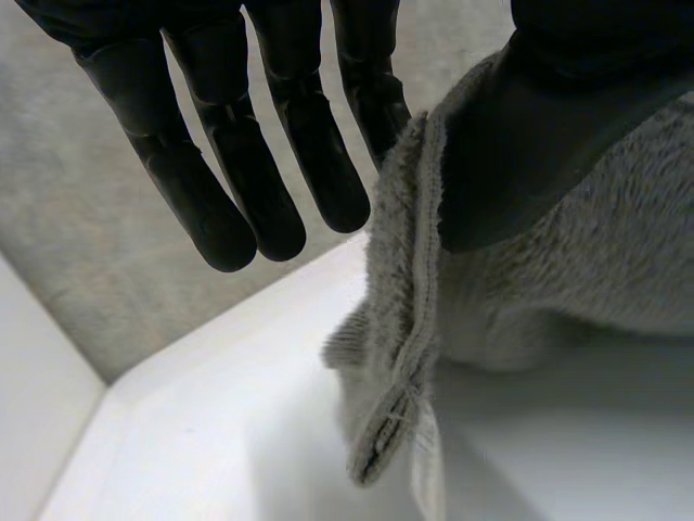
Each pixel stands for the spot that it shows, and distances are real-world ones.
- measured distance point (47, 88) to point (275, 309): 39.0 cm.
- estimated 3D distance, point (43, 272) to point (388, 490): 55.2 cm.
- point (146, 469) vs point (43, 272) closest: Point (146, 469).
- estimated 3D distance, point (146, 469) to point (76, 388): 26.1 cm.
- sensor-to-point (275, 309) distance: 50.9 cm.
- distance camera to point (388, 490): 19.2 cm.
